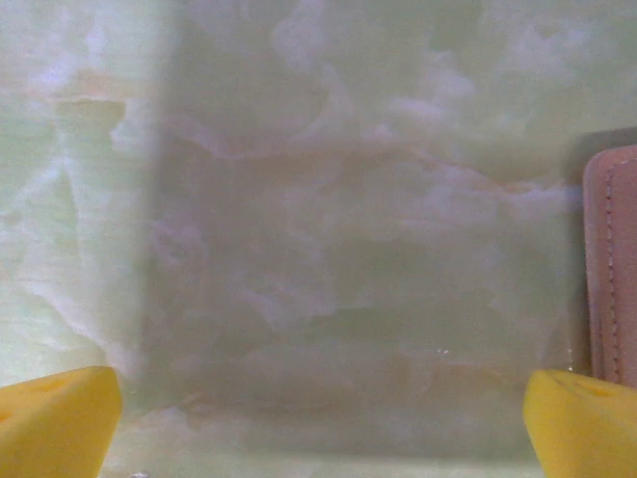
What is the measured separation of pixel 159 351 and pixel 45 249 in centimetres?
3.6

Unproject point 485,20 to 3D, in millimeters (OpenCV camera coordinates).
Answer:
(34, -44, 82)

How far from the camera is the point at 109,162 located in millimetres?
90

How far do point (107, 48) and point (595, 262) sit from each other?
0.116m

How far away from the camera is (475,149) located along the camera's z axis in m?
0.087

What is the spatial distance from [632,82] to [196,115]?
91mm

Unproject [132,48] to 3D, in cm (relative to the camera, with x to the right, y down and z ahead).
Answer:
(-3.9, -4.0, 8.5)

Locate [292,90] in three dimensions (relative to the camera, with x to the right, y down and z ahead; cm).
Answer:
(-0.5, -3.1, 8.6)

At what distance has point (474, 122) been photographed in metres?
0.086

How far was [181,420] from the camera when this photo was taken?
0.101m

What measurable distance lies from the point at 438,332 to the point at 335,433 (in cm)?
3.6

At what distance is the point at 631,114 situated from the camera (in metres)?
0.084

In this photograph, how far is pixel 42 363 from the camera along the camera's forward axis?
0.325 ft

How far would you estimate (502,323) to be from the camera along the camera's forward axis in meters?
0.093

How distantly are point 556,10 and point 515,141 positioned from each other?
2.6 centimetres

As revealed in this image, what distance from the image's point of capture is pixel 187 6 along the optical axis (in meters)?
0.084

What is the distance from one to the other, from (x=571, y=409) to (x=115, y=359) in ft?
0.327

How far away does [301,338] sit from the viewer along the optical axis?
95 mm
